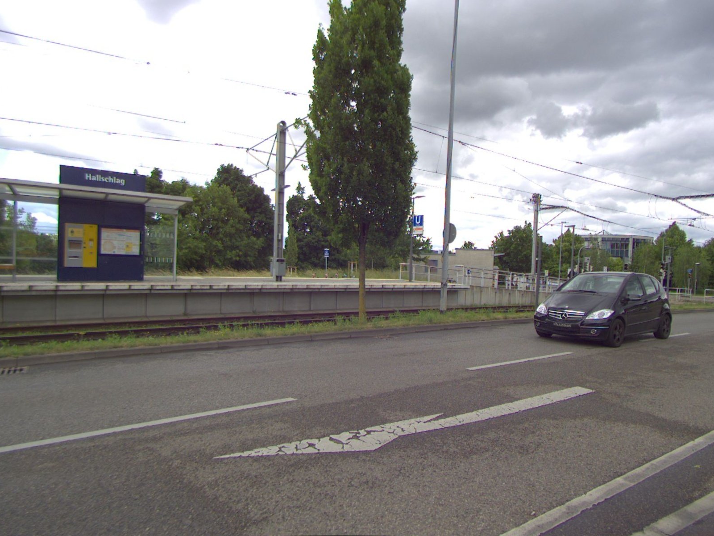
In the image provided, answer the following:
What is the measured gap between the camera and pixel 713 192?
30013 mm

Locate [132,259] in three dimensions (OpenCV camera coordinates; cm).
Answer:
(-774, -27, 1491)

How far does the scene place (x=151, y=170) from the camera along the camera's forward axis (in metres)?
38.6

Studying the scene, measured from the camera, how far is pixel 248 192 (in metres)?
41.0

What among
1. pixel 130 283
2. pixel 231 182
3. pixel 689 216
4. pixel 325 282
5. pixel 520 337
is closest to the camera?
pixel 520 337

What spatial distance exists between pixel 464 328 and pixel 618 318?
10.9 feet

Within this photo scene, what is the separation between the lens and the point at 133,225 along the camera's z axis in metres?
15.0

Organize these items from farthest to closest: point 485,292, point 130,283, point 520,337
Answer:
point 485,292, point 130,283, point 520,337

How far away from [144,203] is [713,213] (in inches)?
1357

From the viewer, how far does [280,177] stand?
723 inches

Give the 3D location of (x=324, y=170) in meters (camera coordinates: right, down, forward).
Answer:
(-0.79, -2.27, 10.68)

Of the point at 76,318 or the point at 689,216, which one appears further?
the point at 689,216

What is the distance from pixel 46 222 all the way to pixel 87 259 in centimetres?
167

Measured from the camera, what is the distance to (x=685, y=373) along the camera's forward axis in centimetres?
690

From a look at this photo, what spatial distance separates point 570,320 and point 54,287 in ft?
43.7

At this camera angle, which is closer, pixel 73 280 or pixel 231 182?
pixel 73 280

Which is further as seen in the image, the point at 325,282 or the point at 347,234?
the point at 325,282

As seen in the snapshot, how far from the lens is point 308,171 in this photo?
12.1 metres

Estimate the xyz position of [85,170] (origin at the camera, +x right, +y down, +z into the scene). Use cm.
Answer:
(-882, -303, 1402)

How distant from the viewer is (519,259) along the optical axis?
50091 mm

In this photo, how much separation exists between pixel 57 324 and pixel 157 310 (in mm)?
3040

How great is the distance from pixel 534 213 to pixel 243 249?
85.6ft

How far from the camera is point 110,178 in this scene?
14.5 m
